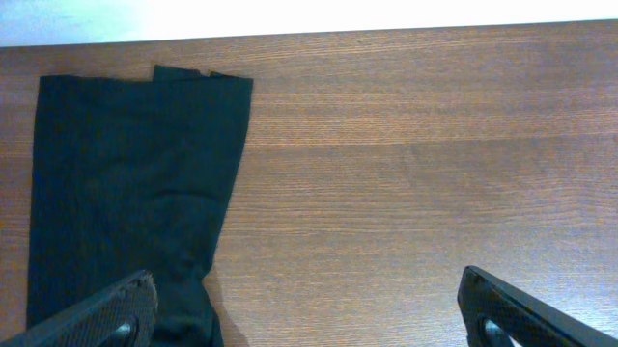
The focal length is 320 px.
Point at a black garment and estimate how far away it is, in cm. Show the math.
Location: (140, 140)
Endpoints: (31, 191), (224, 213)
Apparent span = √((224 − 31)² + (213 − 191)²) = 194 px
Actual span ≈ 23.4 cm
Distance from the camera = focal length × actual span / apparent span = 320 × 23.4 / 194 = 38.6 cm
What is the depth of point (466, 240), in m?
0.36
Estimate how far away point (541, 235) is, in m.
0.36
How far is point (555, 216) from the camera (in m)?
0.36
